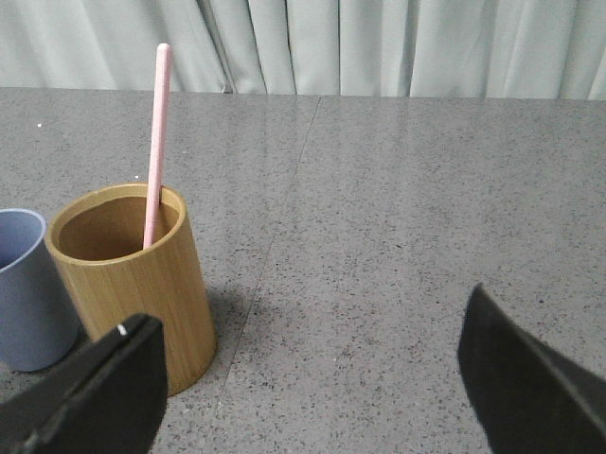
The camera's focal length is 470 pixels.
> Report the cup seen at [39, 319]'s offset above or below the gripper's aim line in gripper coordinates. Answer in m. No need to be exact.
0.11 m down
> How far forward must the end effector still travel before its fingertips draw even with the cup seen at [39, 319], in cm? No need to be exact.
18 cm
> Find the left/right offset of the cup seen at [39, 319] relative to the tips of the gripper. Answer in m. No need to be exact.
0.18 m to the left
